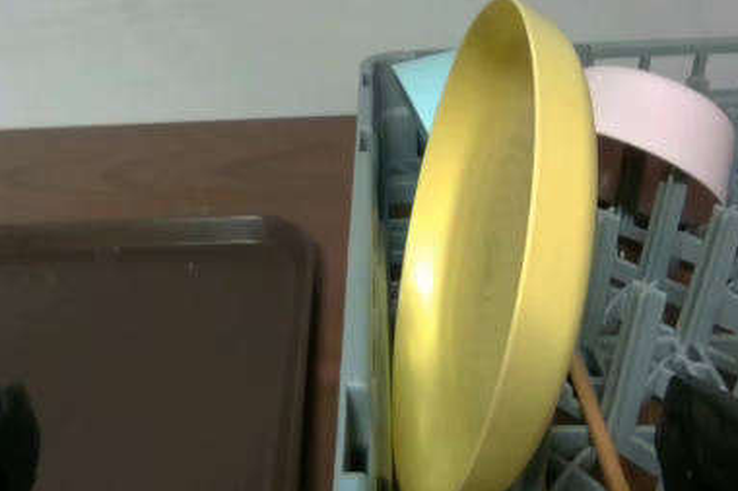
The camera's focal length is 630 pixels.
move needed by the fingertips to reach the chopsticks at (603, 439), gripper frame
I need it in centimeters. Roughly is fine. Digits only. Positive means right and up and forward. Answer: [11, -12, 12]
